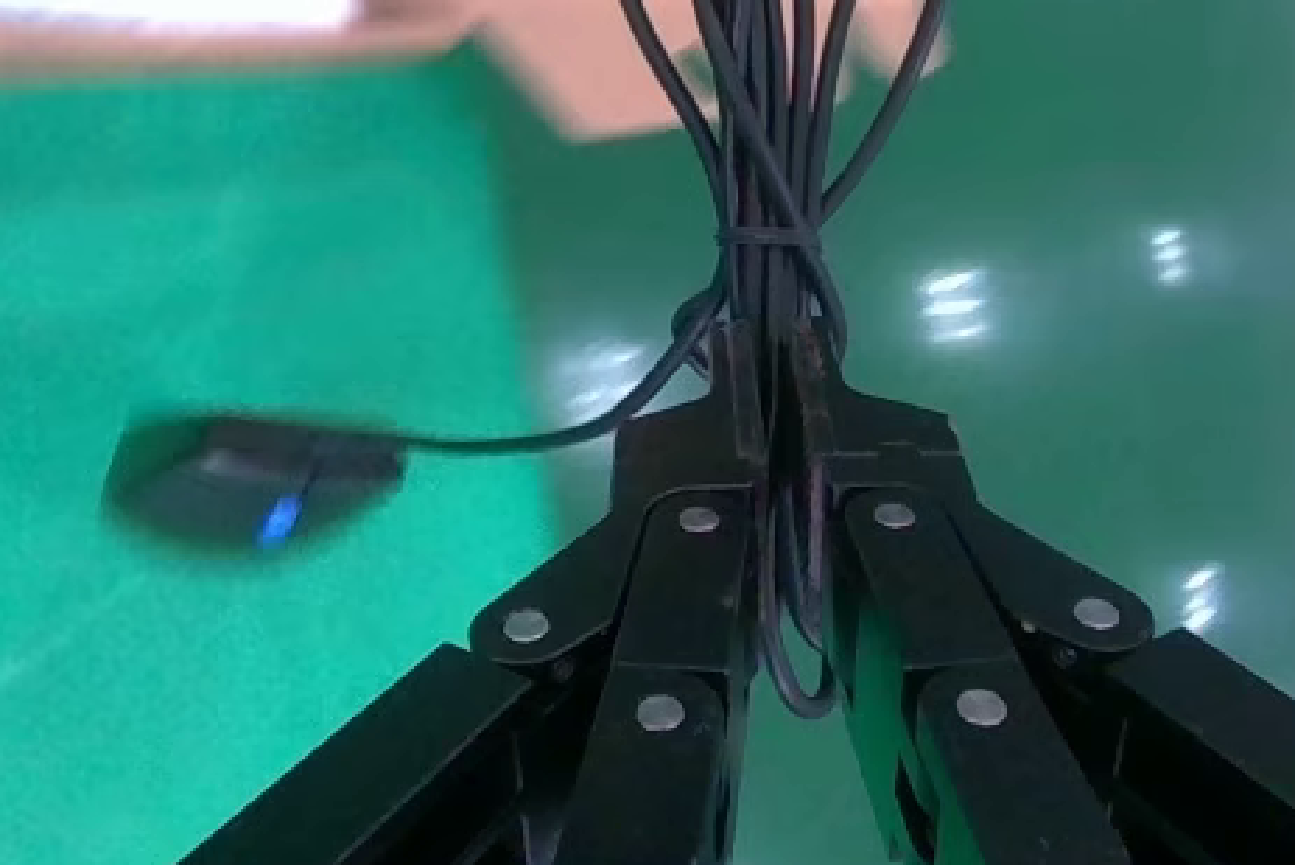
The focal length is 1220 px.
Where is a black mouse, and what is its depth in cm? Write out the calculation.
Pixel: (230, 482)
Edges: (111, 473), (384, 493)
Size in pixels = sqrt((384 - 111)^2 + (493 - 473)^2) = 274 px
Physical size: about 9.0 cm
Distance from the camera = focal length * physical size / size in pixels = 1220 * 9.0 / 274 = 40.1 cm
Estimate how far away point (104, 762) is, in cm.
36.6
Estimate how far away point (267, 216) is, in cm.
40.8
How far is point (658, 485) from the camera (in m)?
0.124
